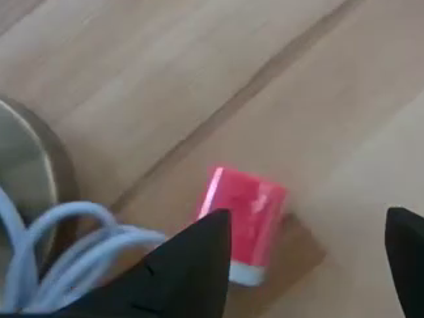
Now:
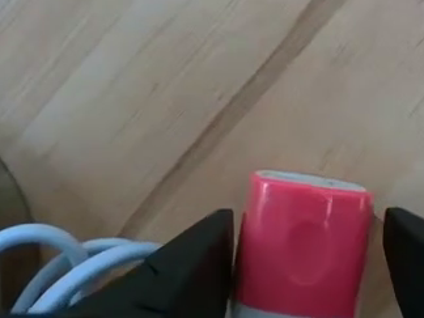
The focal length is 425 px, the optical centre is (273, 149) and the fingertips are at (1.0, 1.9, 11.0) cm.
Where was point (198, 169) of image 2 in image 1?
[180, 163]
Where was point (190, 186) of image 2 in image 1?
[173, 174]
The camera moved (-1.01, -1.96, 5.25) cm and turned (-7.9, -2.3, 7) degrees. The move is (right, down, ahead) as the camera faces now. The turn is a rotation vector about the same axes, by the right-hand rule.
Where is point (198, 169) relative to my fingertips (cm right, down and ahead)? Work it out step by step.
Match in image 1: (180, 163)
Lens distortion: small
Without the rotation = (180, 163) rotated by (7.9, 2.3, -7) degrees = (196, 115)
Parallax in y = 115 - 169 = -54 px
Pixels from centre = 115 - 149 = -34 px
Depth = (focal length * move down - pixels from centre * move ahead) / parallax = (425 * (-1.96) - (-34) * 5.25) / (-54) = (-833 - (-178.5)) / (-54) = -654.5 / (-54) = 12.1 cm
Right of the camera = (x - centre x) * depth / focal length = (198 - 273) * 12.1 / 425 = -2.1 cm
Down from the camera = (y - centre y) * depth / focal length = (169 - 149) * 12.1 / 425 = 0.6 cm
Offset = (right, down, depth) - fingertips = (-2.1, 0.6, 12.1) - (1.0, 1.9, 11.0) = (-3.1, -1.3, 1.1) cm
Would the fingertips close on that exact spot? no
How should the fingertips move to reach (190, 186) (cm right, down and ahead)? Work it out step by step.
Match in image 1: (173, 174)
Lens distortion: small
Without the rotation = (173, 174) rotated by (7.9, 2.3, -7) degrees = (191, 126)
Parallax in y = 126 - 186 = -60 px
Pixels from centre = 126 - 149 = -23 px
Depth = (focal length * move down - pixels from centre * move ahead) / parallax = (425 * (-1.96) - (-23) * 5.25) / (-60) = (-833 - (-120.75)) / (-60) = -712.25 / (-60) = 11.9 cm
Right of the camera = (x - centre x) * depth / focal length = (190 - 273) * 11.9 / 425 = -2.3 cm
Down from the camera = (y - centre y) * depth / focal length = (186 - 149) * 11.9 / 425 = 1.0 cm
Offset = (right, down, depth) - fingertips = (-2.3, 1.0, 11.9) - (1.0, 1.9, 11.0) = (-3.3, -0.9, 0.9) cm
Would the fingertips close on that exact spot? maybe
